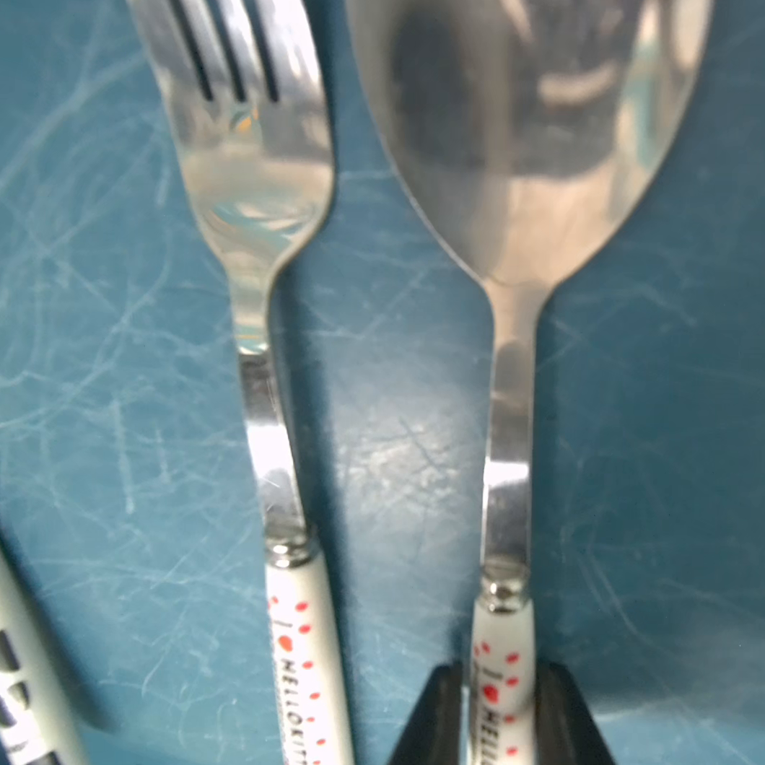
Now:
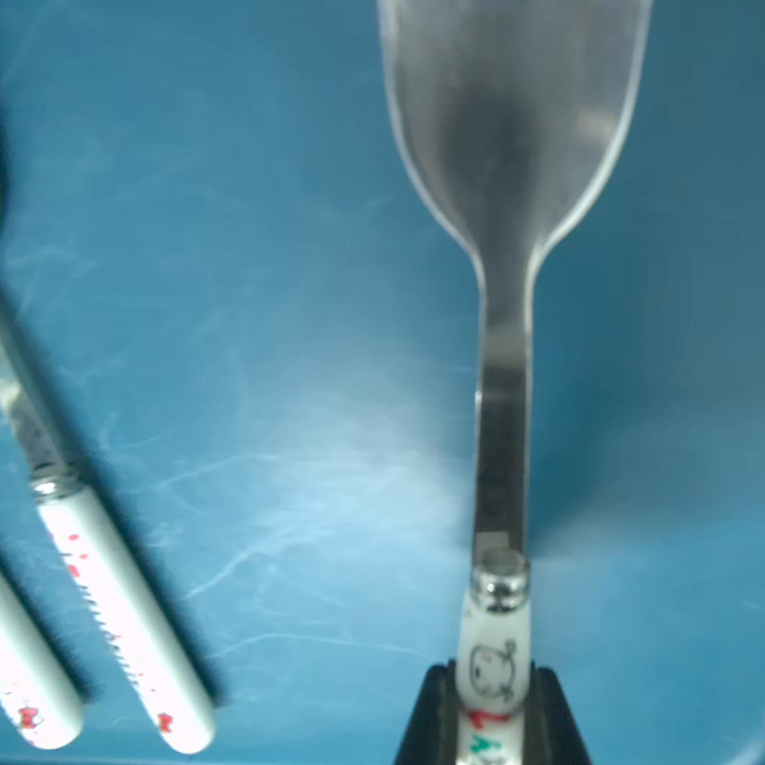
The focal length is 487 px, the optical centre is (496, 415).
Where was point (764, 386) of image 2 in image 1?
out of view
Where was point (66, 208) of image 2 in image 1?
[709, 243]
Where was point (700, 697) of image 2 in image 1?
out of view
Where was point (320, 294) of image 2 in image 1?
out of view
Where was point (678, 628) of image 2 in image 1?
out of view
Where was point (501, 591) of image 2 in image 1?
moved
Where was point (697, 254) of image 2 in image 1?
out of view
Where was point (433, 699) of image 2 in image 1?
on the gripper
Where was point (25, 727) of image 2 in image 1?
out of view
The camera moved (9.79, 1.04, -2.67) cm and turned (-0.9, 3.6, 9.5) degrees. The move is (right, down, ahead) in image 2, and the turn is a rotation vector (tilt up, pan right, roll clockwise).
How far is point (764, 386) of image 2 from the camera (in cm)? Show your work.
Match in image 1: out of view, so can't triangulate
Depth ≈ 9.5 cm
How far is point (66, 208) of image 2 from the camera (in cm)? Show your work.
Match in image 1: (709, 243)
Lens distortion: small, but non-square pixels can throw off triangulation
Depth ≈ 8.9 cm
